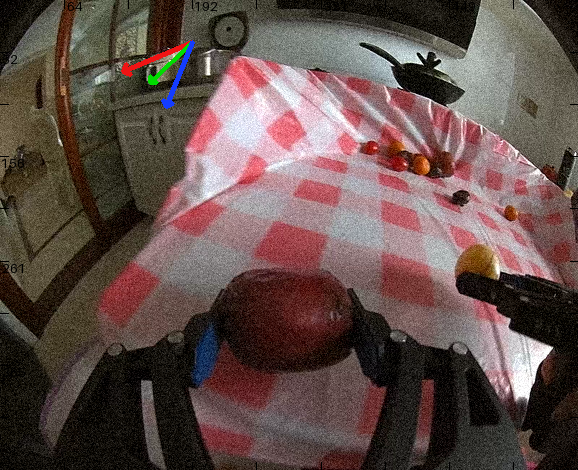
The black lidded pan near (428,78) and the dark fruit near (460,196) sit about 49.3 centimeters from each other.
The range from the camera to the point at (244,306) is 8.6 centimeters.
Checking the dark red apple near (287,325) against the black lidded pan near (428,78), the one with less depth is the dark red apple.
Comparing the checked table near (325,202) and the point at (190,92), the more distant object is the point at (190,92).
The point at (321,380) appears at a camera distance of 11.6 centimeters.
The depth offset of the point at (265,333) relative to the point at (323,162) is -29.1 centimeters.
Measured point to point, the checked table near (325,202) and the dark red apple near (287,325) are 20.6 centimeters apart.
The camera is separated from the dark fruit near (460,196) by 32.0 centimeters.
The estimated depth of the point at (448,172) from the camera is 40.9 centimeters.
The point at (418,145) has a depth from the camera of 45.5 centimeters.
